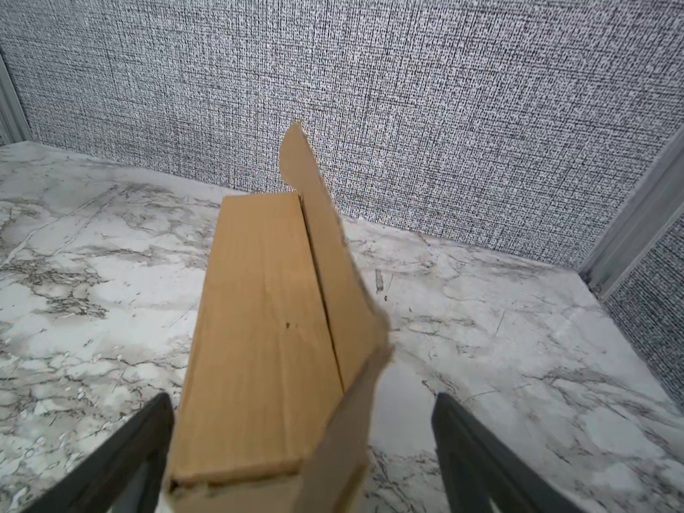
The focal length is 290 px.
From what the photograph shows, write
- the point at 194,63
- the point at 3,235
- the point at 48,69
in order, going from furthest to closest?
1. the point at 48,69
2. the point at 194,63
3. the point at 3,235

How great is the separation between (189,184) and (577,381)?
24.83 inches

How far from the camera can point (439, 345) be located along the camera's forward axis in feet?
1.070

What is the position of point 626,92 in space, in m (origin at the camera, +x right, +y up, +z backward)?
(0.327, 0.178, -0.373)

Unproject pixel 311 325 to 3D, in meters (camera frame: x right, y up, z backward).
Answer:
(-0.012, -0.024, -0.108)

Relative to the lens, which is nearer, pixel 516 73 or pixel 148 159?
pixel 516 73

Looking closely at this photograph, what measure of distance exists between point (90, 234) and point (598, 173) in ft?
2.287

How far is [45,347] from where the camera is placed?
0.235 metres

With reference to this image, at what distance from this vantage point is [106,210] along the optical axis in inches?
16.74

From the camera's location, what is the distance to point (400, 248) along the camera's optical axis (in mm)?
474

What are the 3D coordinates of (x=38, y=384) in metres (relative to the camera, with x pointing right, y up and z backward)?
(-0.252, -0.099, -0.211)

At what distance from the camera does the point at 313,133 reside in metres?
0.466

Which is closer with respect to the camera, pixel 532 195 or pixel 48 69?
pixel 532 195

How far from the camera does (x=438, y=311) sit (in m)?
0.369

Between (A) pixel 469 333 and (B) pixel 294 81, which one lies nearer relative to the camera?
(A) pixel 469 333

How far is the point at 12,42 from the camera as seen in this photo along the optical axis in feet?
1.629

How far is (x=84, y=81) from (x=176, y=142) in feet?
0.728

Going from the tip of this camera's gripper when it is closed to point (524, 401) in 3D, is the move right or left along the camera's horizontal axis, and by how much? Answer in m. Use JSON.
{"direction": "right", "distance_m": 0.177}

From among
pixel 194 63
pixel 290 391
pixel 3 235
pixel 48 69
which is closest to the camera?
pixel 290 391

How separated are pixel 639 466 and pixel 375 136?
420 mm

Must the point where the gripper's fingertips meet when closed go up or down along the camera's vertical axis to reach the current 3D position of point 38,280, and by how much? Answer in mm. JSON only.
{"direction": "up", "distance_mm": 22}

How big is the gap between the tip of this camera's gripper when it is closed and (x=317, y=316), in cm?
3.1

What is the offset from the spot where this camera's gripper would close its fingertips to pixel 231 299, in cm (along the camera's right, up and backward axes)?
(-3.4, 3.2, -1.7)

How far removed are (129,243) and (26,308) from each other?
133mm

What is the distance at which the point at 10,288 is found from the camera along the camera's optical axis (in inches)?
10.87

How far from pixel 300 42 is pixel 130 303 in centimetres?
40.1

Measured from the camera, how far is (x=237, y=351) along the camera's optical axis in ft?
0.309
